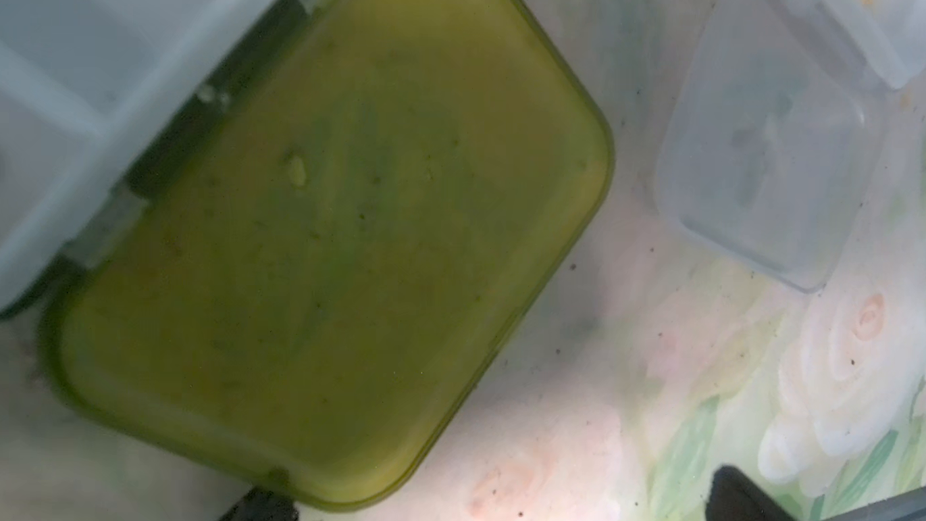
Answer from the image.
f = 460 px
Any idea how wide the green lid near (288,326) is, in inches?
3.0 inches.
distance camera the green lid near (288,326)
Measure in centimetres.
9.1 centimetres.
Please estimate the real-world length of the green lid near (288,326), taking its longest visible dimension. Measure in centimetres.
10.9 centimetres.
